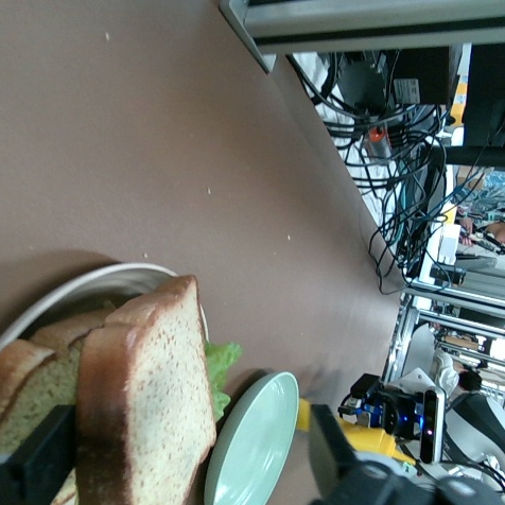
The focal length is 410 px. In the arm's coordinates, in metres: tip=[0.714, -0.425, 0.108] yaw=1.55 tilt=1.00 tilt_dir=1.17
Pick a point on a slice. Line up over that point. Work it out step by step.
Slice: pixel (146, 430)
Going straight down, the gripper lands at: (157, 395)
Offset right in the picture ≈ -0.013 m
Offset up in the picture ≈ -0.005 m
Picture right, in the arm's axes = (cos(yaw), sin(yaw)) = (cos(1.55), sin(1.55)) = (0.021, 1.000)
Picture up, in the arm's axes = (-sin(yaw), cos(yaw)) = (-1.000, 0.021)
Move = offset right × picture right + offset up × picture up = -0.013 × (0.021, 1.000) + (-0.005) × (-1.000, 0.021) = (0.005, -0.013) m
Goal = tip + move = (0.714, -0.425) + (0.005, -0.013) = (0.719, -0.438) m
Distance to move = √(0.005² + (-0.013)²) = 0.014 m
Lined up before the move (within 0.02 m)? 0.014 < 0.02, so yes
